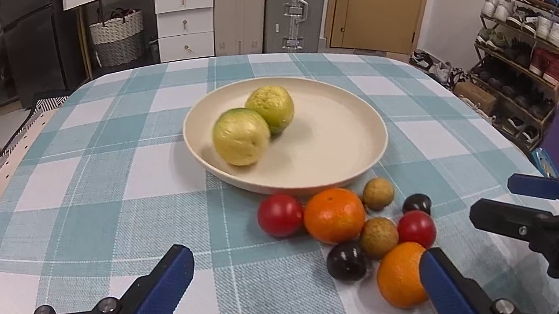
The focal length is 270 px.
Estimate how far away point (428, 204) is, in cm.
22.4
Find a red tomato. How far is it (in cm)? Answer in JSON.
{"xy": [280, 214], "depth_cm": 19.4}
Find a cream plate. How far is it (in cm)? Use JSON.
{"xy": [334, 140], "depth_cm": 30.8}
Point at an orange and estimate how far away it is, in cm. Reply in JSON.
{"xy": [334, 216], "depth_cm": 18.6}
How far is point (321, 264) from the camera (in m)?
0.20
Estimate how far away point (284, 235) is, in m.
0.20
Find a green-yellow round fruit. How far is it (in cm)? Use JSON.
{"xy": [241, 132], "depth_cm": 23.0}
